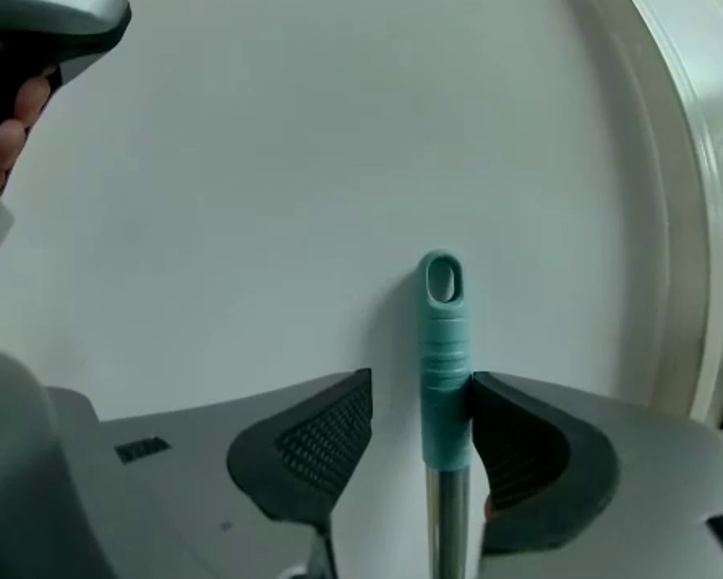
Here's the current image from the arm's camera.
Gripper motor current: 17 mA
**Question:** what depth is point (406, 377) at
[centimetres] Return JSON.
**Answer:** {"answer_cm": 12.4}

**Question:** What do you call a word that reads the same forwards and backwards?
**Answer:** A palindrome

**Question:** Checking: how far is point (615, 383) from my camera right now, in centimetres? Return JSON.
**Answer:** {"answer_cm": 10.1}

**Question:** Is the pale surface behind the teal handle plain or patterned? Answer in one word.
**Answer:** Plain

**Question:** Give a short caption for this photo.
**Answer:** Gripper jaws around a teal-handled pole

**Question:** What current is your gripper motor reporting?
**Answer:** The gripper motor is reporting a current of 17 mA.

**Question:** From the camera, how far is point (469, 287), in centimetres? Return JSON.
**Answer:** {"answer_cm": 11.3}

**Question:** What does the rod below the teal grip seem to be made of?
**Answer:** Shiny metal

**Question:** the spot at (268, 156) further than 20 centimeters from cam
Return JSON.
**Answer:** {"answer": false}

